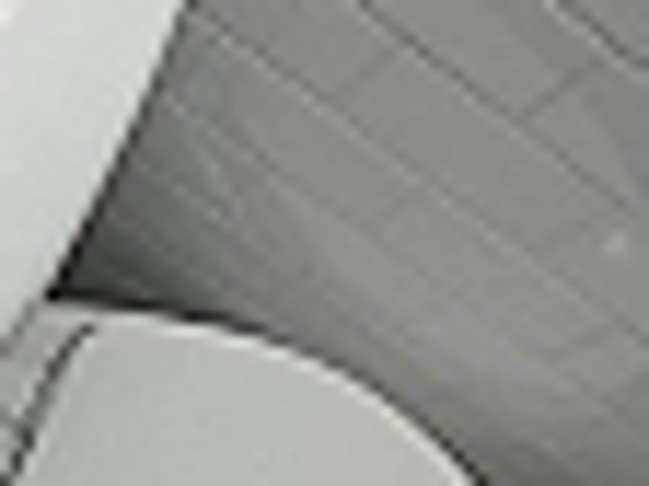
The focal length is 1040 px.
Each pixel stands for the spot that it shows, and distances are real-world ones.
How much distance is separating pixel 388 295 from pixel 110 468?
0.212 meters

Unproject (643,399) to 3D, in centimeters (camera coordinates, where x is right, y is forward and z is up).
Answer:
(20.7, 68.5, -10.1)

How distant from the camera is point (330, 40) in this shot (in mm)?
555

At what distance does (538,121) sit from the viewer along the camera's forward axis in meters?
0.545

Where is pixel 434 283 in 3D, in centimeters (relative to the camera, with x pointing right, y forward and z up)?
(7.1, 67.6, -2.6)

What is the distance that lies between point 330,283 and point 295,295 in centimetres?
3.6

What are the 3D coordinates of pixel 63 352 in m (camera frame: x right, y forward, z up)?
(-0.167, 0.663, -0.070)

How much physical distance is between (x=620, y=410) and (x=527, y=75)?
286mm

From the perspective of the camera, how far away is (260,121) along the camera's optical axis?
621 millimetres

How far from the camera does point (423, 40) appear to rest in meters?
0.532

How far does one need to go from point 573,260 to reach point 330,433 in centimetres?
21.1

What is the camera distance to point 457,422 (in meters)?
0.791

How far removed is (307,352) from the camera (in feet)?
2.599

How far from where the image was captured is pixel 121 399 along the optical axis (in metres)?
0.658

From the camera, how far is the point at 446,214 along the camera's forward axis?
62.2 cm

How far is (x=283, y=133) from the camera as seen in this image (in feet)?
2.038

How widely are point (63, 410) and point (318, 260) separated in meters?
0.192
